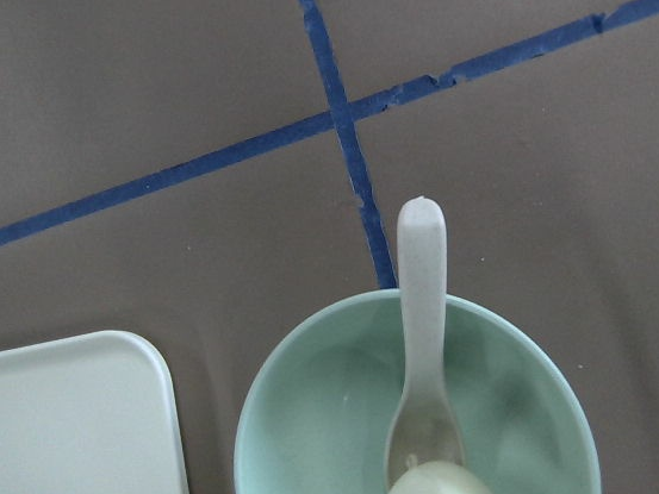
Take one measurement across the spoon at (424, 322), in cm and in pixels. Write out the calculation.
Real span ≈ 12.1 cm
Edge pixels: (424, 198), (424, 462)
Span in pixels = 462 − 198 = 264 px
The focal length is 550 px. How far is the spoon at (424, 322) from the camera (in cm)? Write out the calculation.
Depth = focal length × real span / span in pixels = 550 × 12.1 / 264 = 25.2 cm
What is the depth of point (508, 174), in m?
0.26
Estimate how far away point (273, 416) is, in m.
0.23
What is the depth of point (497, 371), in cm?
23.5
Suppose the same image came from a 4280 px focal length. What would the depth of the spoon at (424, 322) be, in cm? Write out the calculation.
Depth = focal length × real span / span in pixels = 4280 × 12.1 / 264 = 196.2 cm
